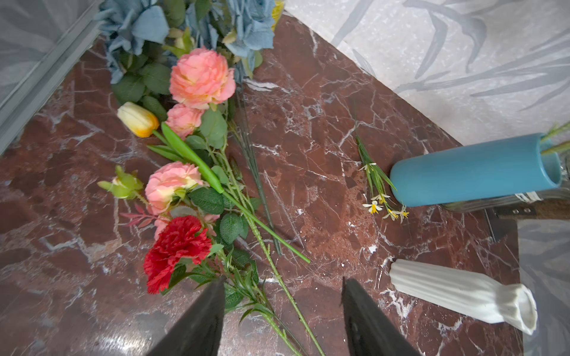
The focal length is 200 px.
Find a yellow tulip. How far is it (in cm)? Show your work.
Pixel: (137, 118)
Opposite edges: (128, 128), (146, 109)
Apparent span = sqrt((146 - 128)**2 + (128 - 109)**2) = 26 px
Actual span ~ 3.2 cm
Distance = focal length * actual span / apparent span = 200 * 3.2 / 26 = 24.6 cm
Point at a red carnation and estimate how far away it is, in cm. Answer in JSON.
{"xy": [175, 247], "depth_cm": 19.1}
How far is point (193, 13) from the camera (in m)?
0.256
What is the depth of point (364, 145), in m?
0.440
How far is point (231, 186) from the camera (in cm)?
29.6
